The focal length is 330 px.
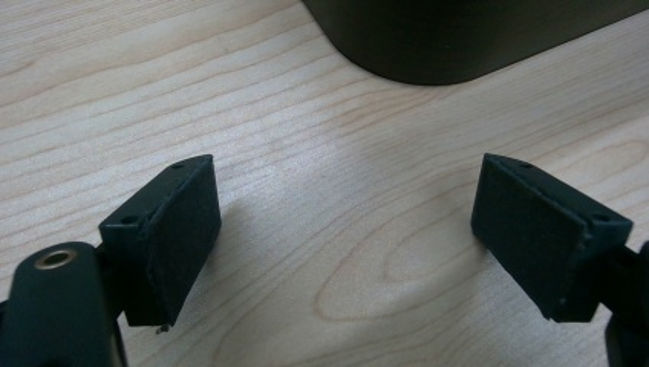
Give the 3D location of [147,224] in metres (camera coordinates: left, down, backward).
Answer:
(0.032, 0.007, -0.061)

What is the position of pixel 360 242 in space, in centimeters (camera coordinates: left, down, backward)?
(-1.1, 1.7, -9.8)

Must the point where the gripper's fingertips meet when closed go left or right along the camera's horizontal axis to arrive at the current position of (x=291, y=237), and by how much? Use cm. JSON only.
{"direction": "left", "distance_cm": 2.0}

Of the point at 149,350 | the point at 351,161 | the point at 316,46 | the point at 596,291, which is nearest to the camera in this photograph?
the point at 596,291

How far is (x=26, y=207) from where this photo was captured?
102 millimetres

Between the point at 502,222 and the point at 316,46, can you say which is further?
the point at 316,46

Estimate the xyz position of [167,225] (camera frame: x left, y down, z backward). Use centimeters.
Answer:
(3.1, 0.8, -6.6)

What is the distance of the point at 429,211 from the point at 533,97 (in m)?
0.063

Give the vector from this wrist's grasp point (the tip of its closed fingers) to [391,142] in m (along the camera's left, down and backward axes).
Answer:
(-0.013, -0.016, -0.001)

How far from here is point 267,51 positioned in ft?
0.425

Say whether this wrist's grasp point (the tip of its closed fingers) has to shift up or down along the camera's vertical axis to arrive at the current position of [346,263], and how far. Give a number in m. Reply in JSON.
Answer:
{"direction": "down", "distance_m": 0.021}

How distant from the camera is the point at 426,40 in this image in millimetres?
103

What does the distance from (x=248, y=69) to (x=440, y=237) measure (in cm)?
9.1

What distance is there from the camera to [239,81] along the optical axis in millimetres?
123

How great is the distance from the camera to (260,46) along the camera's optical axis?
0.131 meters

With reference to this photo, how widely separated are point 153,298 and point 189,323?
3.0cm

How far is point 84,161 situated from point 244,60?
65 mm

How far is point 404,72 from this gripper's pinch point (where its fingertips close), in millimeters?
45

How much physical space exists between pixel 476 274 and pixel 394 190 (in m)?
0.034

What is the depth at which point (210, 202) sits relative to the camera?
8.4 centimetres

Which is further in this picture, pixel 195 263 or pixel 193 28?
pixel 193 28

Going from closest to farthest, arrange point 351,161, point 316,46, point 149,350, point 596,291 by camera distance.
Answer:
point 596,291
point 149,350
point 351,161
point 316,46

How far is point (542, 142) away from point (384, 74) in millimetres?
59

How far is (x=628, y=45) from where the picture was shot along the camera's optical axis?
5.21 inches

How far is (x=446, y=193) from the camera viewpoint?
10.5 centimetres

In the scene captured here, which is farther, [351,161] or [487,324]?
[351,161]

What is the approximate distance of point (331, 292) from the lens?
0.092m
